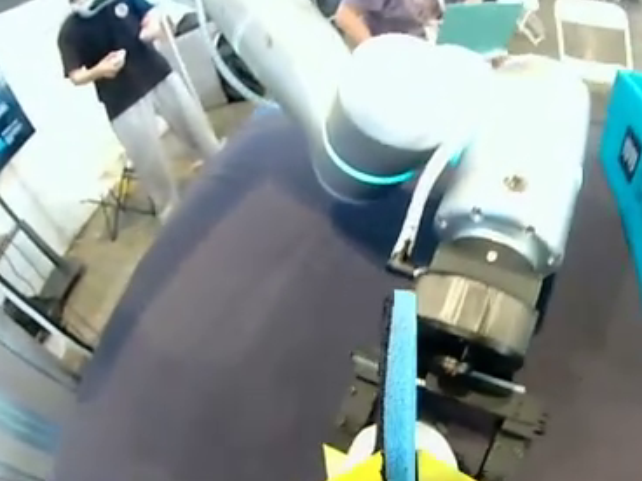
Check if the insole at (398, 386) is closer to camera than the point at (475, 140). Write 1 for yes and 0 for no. 1
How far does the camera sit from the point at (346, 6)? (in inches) Around 50.5 inches.
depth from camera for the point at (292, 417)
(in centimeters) Approximately 28.4 centimeters.
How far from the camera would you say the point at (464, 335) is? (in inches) Approximately 5.7 inches.
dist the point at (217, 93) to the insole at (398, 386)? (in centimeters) Approximately 364.0 centimeters.
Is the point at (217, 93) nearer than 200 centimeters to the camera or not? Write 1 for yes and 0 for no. 0
